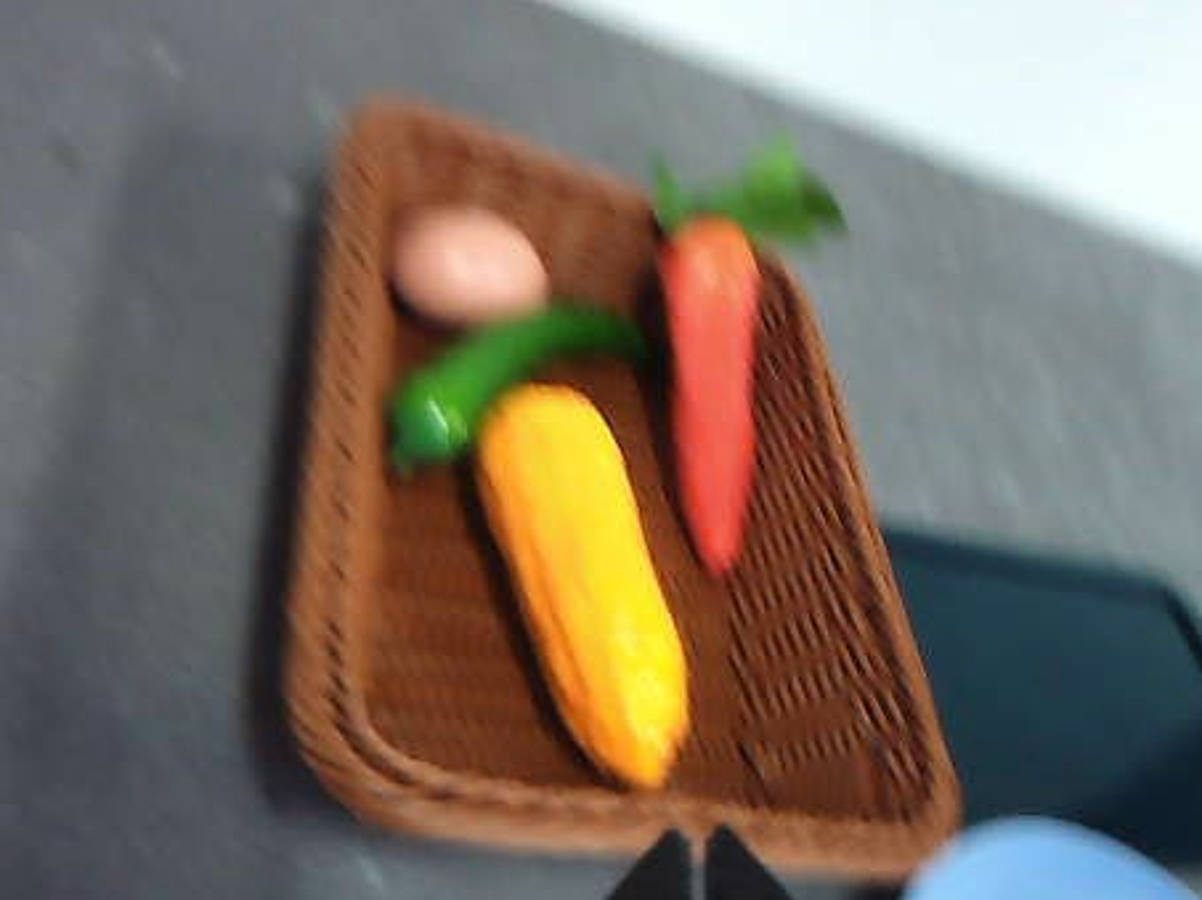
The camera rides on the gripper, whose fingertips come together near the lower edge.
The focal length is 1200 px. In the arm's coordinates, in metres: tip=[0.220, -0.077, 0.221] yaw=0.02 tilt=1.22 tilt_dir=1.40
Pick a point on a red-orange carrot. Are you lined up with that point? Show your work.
Red-orange carrot: at (712, 383)
Where the gripper would land if lowered straight down: below the picture
Offset right in the picture ≈ 0.074 m
Offset up in the picture ≈ 0.310 m
Picture right, in the arm's axes = (cos(yaw), sin(yaw)) = (cos(0.02), sin(0.02)) = (1.000, 0.020)
Picture up, in the arm's axes = (-sin(yaw), cos(yaw)) = (-0.020, 1.000)
Move = offset right * picture right + offset up * picture up = 0.074 * (1.000, 0.020) + 0.310 * (-0.020, 1.000) = (0.068, 0.311) m
Goal = tip + move = (0.220, -0.077) + (0.068, 0.311) = (0.288, 0.234) m
Length of the move = sqrt(0.068^2 + 0.311^2) = 0.318 m
Lined up (within 0.02 m)? 0.318 >= 0.02, so no
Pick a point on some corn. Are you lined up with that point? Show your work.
Corn: at (579, 577)
Where the gripper would land if lowered straight down: below the picture
Offset right in the picture ≈ 0.031 m
Offset up in the picture ≈ 0.186 m
Picture right, in the arm's axes = (cos(yaw), sin(yaw)) = (cos(0.02), sin(0.02)) = (1.000, 0.020)
Picture up, in the arm's axes = (-sin(yaw), cos(yaw)) = (-0.020, 1.000)
Move = offset right * picture right + offset up * picture up = 0.031 * (1.000, 0.020) + 0.186 * (-0.020, 1.000) = (0.027, 0.187) m
Goal = tip + move = (0.220, -0.077) + (0.027, 0.187) = (0.247, 0.110) m
Length of the move = sqrt(0.027^2 + 0.187^2) = 0.189 m
Lined up (within 0.02 m)? 0.189 >= 0.02, so no
